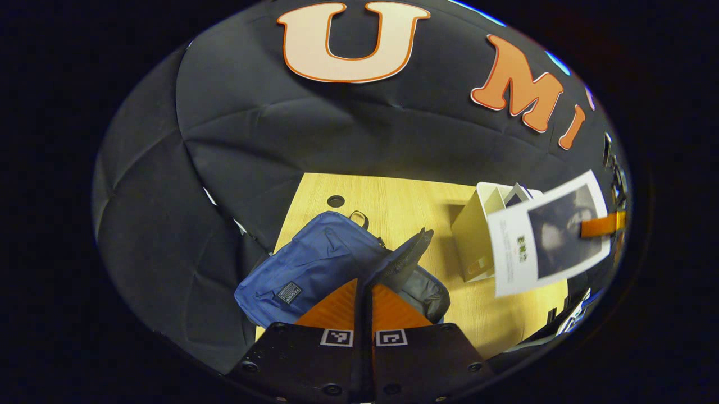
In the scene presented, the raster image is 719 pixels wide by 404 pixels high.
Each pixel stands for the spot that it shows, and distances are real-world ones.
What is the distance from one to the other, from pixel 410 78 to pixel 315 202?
49.6cm

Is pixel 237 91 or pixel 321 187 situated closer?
pixel 237 91

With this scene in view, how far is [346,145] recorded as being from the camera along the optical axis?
0.525 meters

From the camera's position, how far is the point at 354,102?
378 millimetres

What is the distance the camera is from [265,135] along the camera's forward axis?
435mm

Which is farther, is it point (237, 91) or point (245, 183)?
point (245, 183)

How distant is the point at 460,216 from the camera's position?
48.2 centimetres

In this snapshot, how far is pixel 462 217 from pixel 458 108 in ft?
1.172

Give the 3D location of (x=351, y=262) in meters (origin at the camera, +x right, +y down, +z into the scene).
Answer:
(-0.014, 0.129, 0.344)

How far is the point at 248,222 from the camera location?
67.5cm

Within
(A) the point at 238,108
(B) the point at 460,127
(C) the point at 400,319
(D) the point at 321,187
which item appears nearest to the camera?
(C) the point at 400,319

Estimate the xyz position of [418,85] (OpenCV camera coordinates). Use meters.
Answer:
(0.142, -0.320, 0.314)

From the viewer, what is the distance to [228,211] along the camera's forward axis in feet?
1.927

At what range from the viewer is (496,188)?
41.2cm

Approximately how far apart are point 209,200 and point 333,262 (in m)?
0.517

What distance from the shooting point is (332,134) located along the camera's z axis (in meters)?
0.482

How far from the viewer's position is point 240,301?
0.750 feet

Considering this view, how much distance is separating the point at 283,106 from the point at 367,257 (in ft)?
1.500

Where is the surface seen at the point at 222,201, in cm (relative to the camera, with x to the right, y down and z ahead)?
(-51.7, -1.9, 54.7)

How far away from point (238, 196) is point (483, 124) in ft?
2.874

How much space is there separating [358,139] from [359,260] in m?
0.379

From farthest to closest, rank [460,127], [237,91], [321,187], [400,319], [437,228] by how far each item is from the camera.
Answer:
[321,187] → [437,228] → [460,127] → [237,91] → [400,319]

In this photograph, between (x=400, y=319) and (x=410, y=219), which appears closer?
(x=400, y=319)
